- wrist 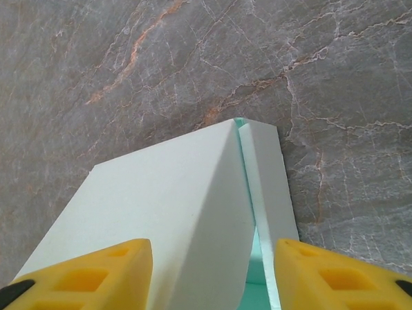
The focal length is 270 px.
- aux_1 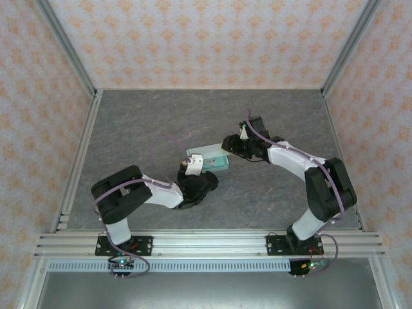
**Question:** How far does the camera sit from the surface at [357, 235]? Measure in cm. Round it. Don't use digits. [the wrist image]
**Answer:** Fourteen centimetres.

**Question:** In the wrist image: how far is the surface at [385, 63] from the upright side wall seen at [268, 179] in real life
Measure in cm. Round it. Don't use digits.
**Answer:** Eight centimetres.

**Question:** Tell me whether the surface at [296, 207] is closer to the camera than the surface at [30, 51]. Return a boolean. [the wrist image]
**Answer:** True

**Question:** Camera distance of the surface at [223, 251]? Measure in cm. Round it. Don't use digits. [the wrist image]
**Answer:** Eleven centimetres.

